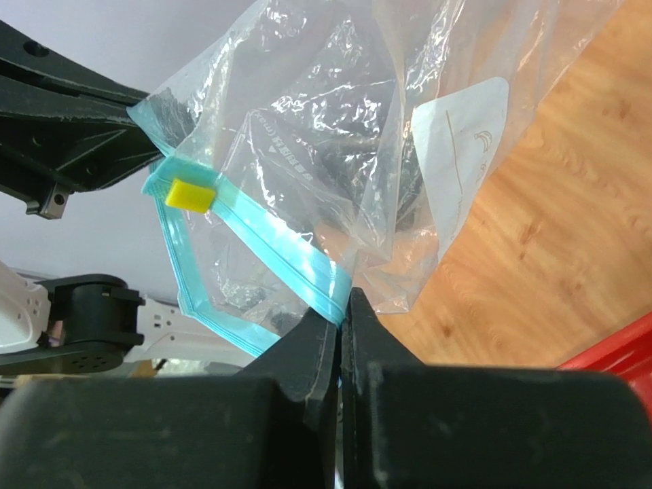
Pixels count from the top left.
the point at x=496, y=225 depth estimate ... 0.59 meters
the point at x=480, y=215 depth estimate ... 0.61 meters
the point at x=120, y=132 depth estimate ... 0.22 meters
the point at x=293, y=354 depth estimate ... 0.09 meters
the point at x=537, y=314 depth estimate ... 0.52 meters
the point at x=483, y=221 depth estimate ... 0.61 meters
